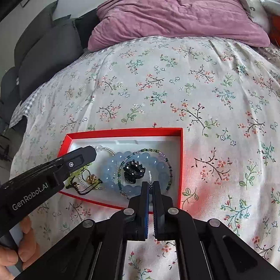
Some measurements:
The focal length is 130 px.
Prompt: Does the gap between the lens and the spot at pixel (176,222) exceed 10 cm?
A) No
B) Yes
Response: A)

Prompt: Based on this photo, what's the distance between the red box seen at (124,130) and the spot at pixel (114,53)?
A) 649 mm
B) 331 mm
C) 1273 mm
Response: B)

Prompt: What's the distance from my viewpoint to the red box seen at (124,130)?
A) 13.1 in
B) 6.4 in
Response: B)

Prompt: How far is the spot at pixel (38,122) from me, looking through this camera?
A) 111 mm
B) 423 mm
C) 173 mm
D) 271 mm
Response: B)

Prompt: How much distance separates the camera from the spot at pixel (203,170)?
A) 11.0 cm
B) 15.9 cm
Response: B)

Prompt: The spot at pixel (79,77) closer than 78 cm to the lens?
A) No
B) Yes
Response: B)

